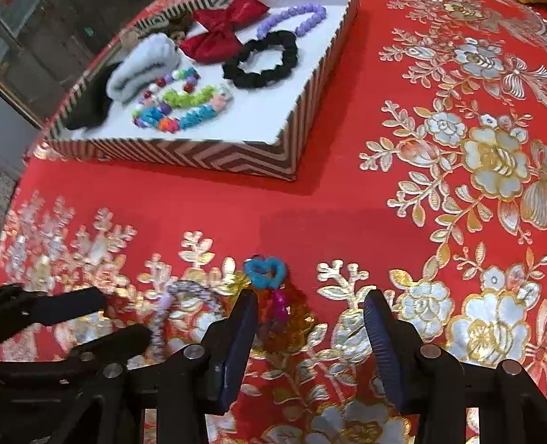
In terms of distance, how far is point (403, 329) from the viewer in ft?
0.275

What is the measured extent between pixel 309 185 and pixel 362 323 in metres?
0.081

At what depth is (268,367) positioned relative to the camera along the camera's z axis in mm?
129

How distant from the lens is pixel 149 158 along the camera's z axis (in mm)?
196

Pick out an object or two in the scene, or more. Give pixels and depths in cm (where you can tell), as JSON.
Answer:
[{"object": "grey-and-white braided hair tie", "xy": [191, 290]}, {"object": "striped tray", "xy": [193, 156], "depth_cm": 16.8}]

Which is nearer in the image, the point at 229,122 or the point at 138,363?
the point at 138,363

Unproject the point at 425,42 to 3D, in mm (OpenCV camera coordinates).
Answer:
(126, -157, 182)

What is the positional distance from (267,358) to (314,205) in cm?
8.5

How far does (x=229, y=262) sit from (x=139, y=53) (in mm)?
242

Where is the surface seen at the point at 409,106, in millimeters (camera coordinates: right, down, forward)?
(89, -78, 162)

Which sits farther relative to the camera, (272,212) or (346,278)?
(272,212)

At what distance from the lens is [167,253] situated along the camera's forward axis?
0.568 ft

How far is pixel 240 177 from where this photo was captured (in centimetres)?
17.7

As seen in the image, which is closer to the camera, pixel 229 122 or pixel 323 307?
pixel 323 307

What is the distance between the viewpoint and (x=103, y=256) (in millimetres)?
192

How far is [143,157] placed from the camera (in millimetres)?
197

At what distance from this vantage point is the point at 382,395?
10.7 cm

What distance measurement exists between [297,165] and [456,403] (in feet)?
0.453
